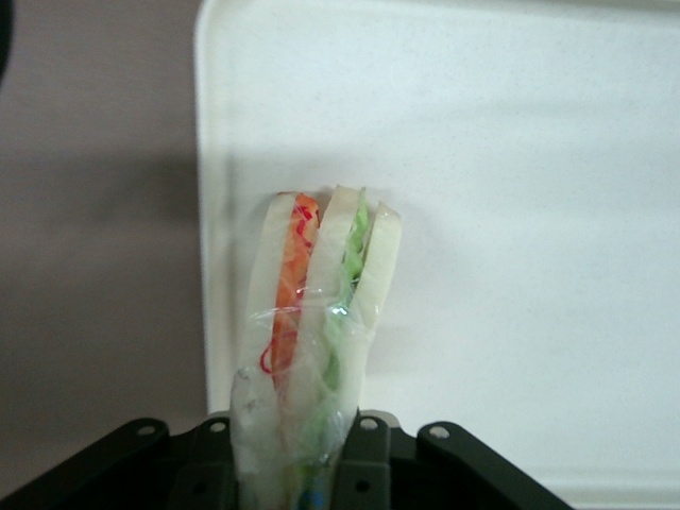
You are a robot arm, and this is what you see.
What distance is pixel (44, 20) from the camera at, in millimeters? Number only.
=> 171
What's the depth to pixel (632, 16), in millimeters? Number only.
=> 179
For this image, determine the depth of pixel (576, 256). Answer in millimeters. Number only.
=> 211
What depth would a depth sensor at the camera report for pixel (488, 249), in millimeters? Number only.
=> 207
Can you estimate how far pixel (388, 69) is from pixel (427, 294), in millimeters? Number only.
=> 109
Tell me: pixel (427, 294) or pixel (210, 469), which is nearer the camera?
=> pixel (210, 469)
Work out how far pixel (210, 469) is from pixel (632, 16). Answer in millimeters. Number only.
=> 235
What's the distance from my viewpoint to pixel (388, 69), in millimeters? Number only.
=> 181
